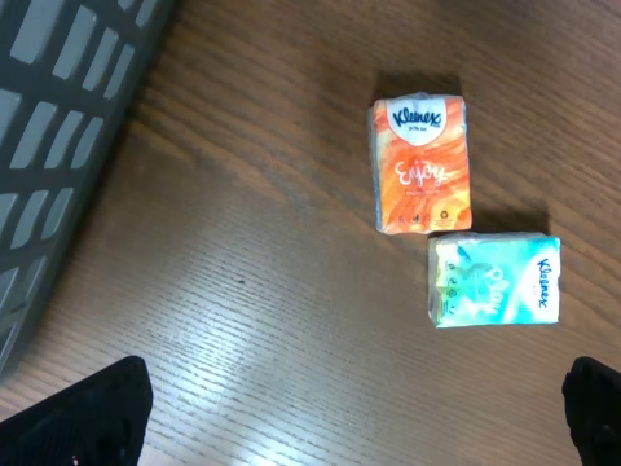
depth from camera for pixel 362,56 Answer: 9.8 inches
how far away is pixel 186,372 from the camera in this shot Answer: 10.6 inches
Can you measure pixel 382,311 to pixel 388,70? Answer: 5.8 inches
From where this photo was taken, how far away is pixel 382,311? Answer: 10.3 inches
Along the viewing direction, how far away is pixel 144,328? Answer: 10.5 inches
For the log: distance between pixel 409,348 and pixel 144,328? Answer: 6.5 inches
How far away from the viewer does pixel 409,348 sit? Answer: 10.4 inches
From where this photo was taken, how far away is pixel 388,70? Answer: 9.8 inches
